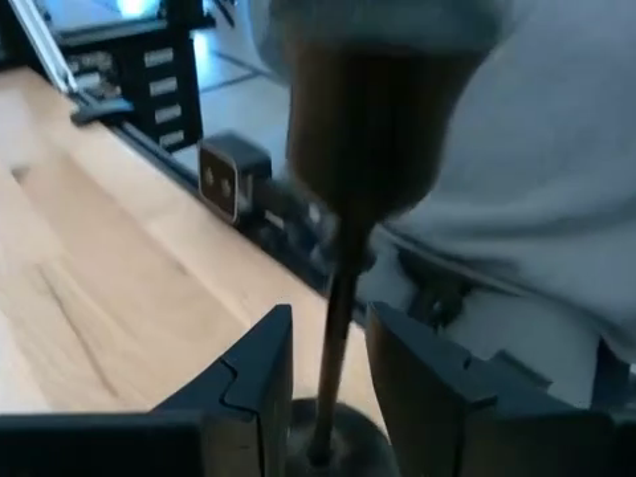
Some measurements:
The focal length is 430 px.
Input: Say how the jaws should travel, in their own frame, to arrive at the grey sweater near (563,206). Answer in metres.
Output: It's 0.251 metres to the right, 0.048 metres down and 0.293 metres forward.
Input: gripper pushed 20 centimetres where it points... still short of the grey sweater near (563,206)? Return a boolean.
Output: True
